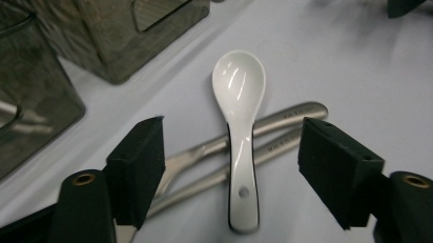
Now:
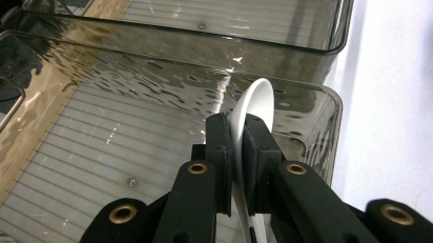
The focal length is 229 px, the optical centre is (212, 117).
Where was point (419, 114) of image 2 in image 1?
[284, 17]
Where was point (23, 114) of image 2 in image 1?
out of view
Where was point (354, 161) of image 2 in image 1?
[234, 25]
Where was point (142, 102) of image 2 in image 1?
out of view
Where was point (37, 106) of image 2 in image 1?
out of view
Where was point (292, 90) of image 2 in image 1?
out of view
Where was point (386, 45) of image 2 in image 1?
out of view
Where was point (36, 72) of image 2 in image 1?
out of view
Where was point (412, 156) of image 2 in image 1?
[269, 29]
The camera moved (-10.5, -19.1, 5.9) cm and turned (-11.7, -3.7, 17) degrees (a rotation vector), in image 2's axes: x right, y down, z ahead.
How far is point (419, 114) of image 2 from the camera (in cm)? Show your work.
Same point in image 1: (284, 17)
Lens distortion: small
Without the rotation = (284, 17) rotated by (11.7, 3.7, -17) degrees = (266, -70)
Parallax in y = -70 - 114 = -184 px
Pixels from centre = -70 - 117 = -187 px
Depth = (focal length * move down - pixels from centre * move ahead) / parallax = (229 * (-19.1) - (-187) * 5.9) / (-184) = (-4373.9 - (-1103.3)) / (-184) = -3270.6 / (-184) = 17.8 cm
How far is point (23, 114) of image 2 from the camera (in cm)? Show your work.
Same point in image 1: out of view, so can't triangulate
Depth by eye ~ 21.8 cm
